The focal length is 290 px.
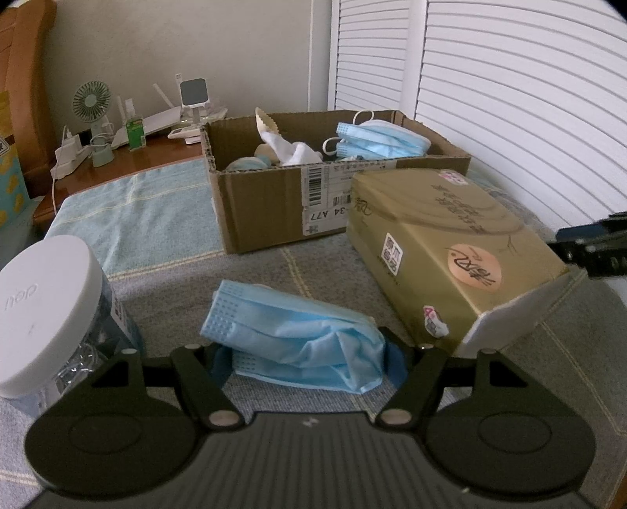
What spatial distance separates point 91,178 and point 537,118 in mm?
787

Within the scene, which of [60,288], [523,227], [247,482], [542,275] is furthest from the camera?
[523,227]

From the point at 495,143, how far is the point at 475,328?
1.146ft

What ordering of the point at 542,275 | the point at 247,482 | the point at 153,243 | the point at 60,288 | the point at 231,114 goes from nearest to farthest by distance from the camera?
the point at 247,482 < the point at 60,288 < the point at 542,275 < the point at 153,243 < the point at 231,114

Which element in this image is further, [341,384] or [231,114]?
[231,114]

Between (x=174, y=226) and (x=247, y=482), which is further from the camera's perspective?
(x=174, y=226)

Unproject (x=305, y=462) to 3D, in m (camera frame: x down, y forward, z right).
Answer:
(0.038, 0.046, -0.001)

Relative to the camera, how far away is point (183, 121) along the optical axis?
636 mm

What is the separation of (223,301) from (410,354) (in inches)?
3.02

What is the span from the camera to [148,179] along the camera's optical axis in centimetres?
31.7

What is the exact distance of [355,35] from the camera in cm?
59.6

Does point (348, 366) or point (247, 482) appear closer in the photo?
point (247, 482)

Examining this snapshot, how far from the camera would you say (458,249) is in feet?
0.428

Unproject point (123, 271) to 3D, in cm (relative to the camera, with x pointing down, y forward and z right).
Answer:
(0.7, 20.0, -15.0)

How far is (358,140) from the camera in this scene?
0.811ft

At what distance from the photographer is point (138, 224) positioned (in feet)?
0.810

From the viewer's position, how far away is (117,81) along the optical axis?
22.87 inches

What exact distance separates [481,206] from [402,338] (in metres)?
0.099

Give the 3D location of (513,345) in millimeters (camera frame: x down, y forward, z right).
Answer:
(54, 153, 133)

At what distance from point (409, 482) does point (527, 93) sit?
41.5 centimetres

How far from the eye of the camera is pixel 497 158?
13.10 inches

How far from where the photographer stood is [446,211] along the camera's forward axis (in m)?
0.155

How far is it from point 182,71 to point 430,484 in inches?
36.88
